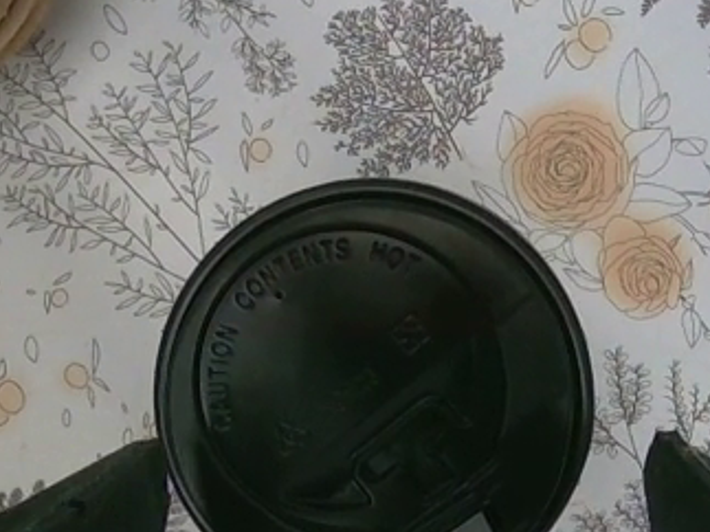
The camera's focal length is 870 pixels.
The point at (486, 346) is how far from the camera (inches)? Tell me briefly.
Estimated at 6.4 inches.

Is distance camera to the point at (541, 407) smaller than 4.7 inches? (Y/N)
N

Looking at this photo, what's the depth of the point at (537, 409) (inches)? Tell me briefly.
Looks like 6.6 inches.

So how far away from us is the point at (330, 165) in this picture (inches)? Answer in a sentence.
That's 11.3 inches.

depth of the point at (7, 293) relative to the point at (227, 284), how much more
(in inches) Answer in a sentence.
I'd say 4.6 inches.

I want to know how far the point at (3, 480) is from the camera. (in inches) Answer in a sentence.
The depth is 11.6 inches.

Please give distance of the point at (7, 293) from the point at (537, 409). (in inches) Answer in a sentence.
The distance is about 7.9 inches.

Taking depth into account, what's the distance between the point at (3, 480) and the point at (541, 407) (inches)? Answer in a sentence.
They're about 8.1 inches apart.

